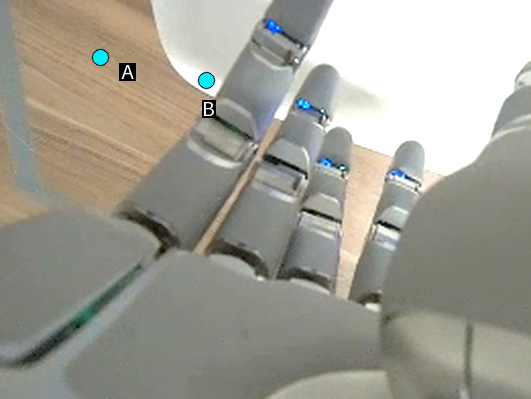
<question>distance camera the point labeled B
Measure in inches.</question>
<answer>9.4</answer>
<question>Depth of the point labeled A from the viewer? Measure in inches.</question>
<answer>11.6</answer>
